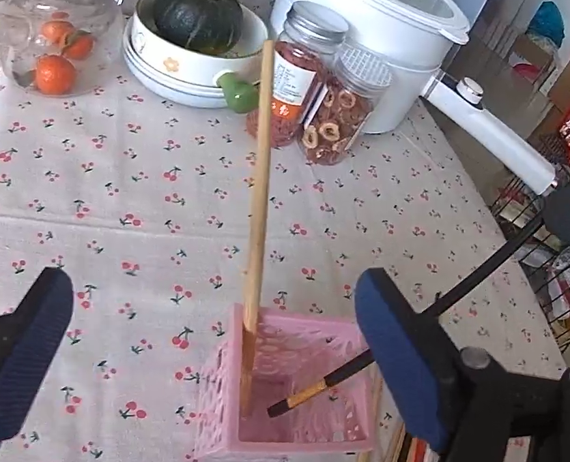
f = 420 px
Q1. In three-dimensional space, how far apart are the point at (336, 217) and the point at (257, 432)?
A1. 8.7 in

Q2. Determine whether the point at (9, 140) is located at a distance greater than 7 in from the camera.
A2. Yes

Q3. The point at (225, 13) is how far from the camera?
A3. 15.0 in

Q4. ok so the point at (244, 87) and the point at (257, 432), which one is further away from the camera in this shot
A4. The point at (244, 87)

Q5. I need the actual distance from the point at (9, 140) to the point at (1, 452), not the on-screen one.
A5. 10.4 in

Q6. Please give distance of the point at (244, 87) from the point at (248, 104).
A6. 0.6 in

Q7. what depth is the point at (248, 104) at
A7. 14.7 in

